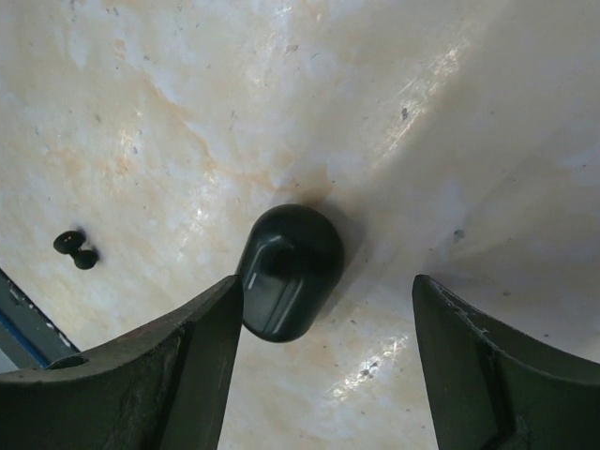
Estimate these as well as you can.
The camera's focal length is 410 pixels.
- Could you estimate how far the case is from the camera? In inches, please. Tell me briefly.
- That's 5.8 in.
